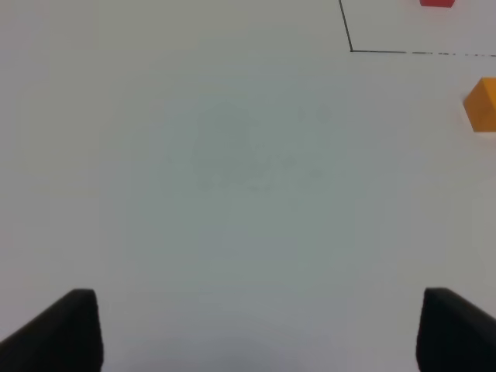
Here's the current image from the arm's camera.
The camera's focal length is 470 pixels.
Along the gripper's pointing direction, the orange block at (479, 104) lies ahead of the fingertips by 38.2 cm.
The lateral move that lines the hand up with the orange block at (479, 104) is 23.3 cm to the right.
